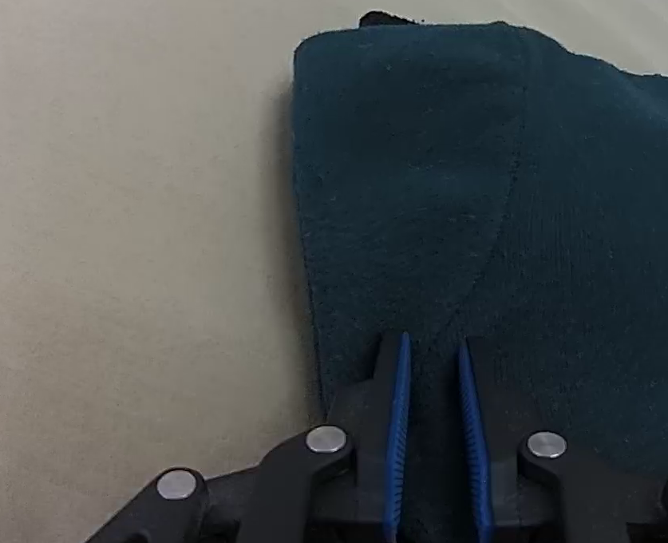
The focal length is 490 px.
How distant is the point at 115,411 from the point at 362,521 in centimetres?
6.4

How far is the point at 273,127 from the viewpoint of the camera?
0.151 meters

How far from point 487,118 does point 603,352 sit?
78 mm

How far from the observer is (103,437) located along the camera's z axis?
99 mm

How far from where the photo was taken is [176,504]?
0.069m

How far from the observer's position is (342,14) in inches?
7.47

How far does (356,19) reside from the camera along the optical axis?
190 mm

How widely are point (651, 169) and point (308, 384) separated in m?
0.128

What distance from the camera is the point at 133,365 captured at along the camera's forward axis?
0.109 m

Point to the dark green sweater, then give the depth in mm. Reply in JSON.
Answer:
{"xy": [570, 245], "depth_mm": 127}

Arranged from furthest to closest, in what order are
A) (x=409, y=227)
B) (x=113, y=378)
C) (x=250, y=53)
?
(x=250, y=53) > (x=409, y=227) > (x=113, y=378)

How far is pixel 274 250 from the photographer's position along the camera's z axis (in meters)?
0.131

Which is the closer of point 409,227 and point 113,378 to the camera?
point 113,378

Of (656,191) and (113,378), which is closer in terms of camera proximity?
(113,378)

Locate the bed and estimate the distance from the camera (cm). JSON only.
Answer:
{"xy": [107, 149], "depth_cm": 13.3}

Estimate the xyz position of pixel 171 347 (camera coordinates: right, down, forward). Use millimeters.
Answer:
(-39, 19, 113)

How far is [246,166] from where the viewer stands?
141 mm

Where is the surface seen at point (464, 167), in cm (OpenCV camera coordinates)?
(3.7, -3.0, 13.3)

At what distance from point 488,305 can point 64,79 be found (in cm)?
15.3
